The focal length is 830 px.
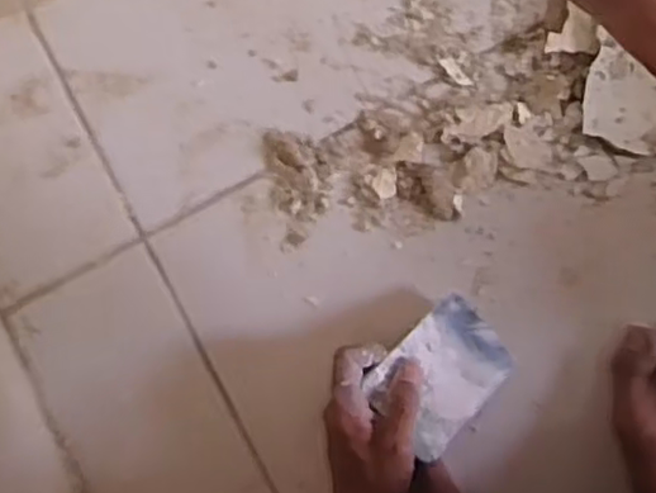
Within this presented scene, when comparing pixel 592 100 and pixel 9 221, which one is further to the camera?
pixel 9 221

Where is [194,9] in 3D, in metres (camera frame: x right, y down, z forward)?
(-0.102, -0.182, 0.646)

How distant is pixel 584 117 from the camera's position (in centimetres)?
59.5

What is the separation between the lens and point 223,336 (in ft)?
2.17

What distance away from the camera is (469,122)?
2.022 feet

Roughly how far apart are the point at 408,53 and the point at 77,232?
293 millimetres

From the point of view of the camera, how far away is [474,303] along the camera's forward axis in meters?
0.63

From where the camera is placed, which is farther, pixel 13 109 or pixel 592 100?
pixel 13 109

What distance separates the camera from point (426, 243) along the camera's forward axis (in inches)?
24.87

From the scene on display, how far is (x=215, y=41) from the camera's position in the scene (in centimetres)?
64.4

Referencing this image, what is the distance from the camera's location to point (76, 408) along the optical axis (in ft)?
2.27

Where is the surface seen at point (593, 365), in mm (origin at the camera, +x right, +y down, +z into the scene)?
(199, 90, 617)

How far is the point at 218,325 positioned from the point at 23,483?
0.18 metres

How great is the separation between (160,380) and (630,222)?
387 mm

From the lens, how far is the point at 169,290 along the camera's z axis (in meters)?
0.67

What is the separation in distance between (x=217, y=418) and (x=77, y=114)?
0.26 meters

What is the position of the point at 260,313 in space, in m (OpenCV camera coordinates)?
(-0.052, 0.052, 0.655)

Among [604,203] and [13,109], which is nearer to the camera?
[604,203]

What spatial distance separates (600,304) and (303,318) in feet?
0.74

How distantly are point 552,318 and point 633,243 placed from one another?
83 mm

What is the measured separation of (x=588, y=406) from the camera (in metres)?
0.62
